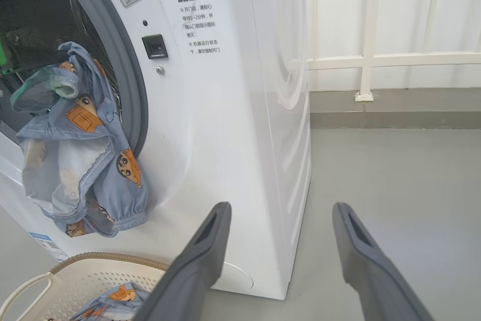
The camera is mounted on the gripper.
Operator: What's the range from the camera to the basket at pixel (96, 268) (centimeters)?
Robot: 48.0 cm
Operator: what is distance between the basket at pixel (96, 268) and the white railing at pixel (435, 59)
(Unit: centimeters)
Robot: 115.8 cm
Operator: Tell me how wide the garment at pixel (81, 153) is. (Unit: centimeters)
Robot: 12.3 cm
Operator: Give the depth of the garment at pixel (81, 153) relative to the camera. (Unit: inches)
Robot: 12.5 in
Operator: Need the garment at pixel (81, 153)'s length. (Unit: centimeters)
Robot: 22.8 cm
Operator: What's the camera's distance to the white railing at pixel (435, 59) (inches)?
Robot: 35.4 in
